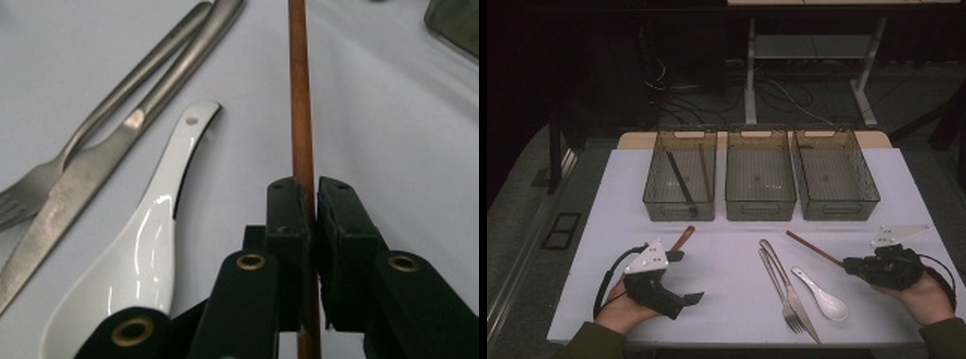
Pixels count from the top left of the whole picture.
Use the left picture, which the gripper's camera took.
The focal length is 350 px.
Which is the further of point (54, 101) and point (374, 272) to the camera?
point (54, 101)

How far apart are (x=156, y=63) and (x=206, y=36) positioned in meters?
0.03

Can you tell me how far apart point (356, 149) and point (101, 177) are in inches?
4.85

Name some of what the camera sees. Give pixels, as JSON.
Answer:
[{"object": "thin brown chopstick", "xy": [298, 91]}]

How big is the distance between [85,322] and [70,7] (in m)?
0.21

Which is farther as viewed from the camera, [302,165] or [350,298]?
[302,165]

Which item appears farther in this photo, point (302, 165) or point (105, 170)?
point (105, 170)

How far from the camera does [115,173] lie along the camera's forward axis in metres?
0.18

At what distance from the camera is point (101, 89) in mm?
206

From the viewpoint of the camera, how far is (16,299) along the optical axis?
0.16m

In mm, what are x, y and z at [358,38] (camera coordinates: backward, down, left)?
(-190, -79, -66)

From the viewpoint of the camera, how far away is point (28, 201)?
0.575 ft

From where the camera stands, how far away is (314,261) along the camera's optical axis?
86 millimetres

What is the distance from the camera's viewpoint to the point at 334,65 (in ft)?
0.61

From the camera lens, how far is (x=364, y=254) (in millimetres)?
70

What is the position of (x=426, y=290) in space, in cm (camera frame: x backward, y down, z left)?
(-5.8, 1.9, -3.3)

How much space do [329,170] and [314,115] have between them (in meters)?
0.03

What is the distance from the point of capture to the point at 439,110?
0.16 m
